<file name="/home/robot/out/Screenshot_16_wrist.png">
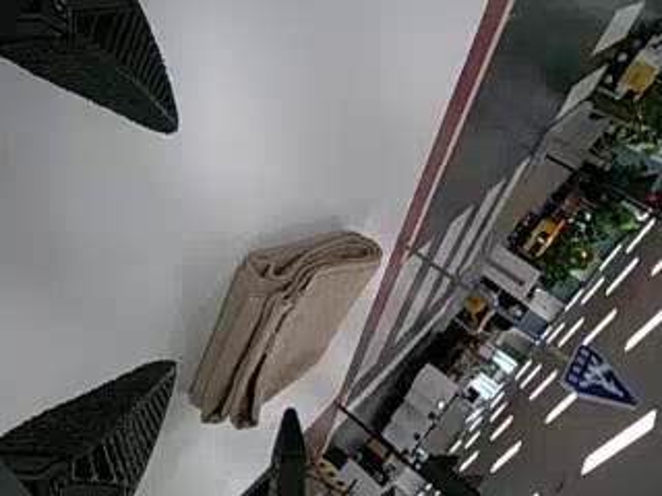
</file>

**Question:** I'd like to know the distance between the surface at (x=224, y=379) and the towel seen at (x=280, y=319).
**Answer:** 3.3 in

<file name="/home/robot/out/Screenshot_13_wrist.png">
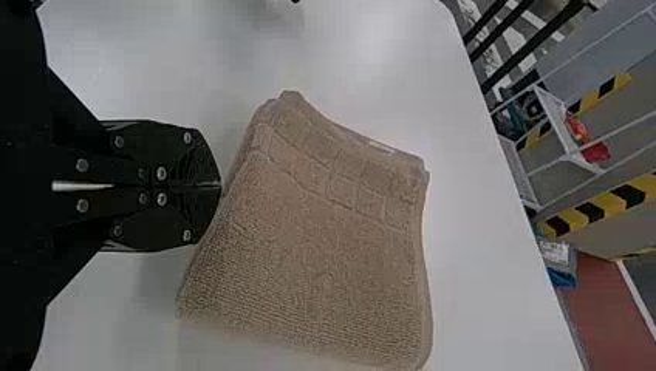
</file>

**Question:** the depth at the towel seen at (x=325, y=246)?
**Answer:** 10.6 in

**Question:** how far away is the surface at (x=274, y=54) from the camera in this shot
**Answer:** 15.7 in

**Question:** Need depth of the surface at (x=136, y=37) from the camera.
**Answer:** 12.3 in

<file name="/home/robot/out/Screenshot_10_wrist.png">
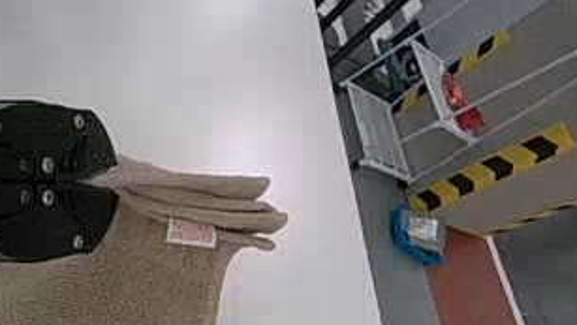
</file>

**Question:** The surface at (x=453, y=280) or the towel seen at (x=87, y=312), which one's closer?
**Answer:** the towel seen at (x=87, y=312)

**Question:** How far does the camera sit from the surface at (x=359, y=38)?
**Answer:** 91.8 in

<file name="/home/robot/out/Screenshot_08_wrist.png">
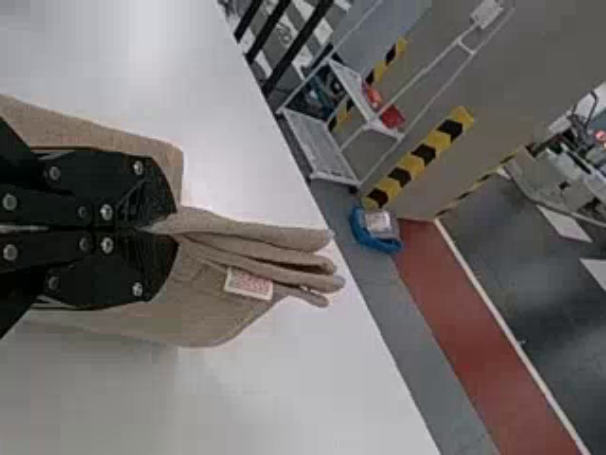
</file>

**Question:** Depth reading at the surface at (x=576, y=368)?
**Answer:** 122.5 in

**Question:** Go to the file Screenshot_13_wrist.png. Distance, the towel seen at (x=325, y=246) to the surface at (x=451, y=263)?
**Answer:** 6.5 in

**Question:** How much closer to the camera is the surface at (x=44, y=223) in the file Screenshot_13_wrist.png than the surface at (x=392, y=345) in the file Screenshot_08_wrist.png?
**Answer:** 71.6 in

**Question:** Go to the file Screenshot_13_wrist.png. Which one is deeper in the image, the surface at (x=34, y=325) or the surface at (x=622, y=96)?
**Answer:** the surface at (x=622, y=96)

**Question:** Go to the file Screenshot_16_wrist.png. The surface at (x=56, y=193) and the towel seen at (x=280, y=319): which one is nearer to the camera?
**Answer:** the surface at (x=56, y=193)

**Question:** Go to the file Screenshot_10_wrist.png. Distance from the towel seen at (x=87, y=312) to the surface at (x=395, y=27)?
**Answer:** 134.3 in

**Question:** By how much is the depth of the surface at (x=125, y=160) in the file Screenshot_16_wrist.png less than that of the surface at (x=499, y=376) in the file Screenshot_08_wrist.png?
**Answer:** 82.7 in

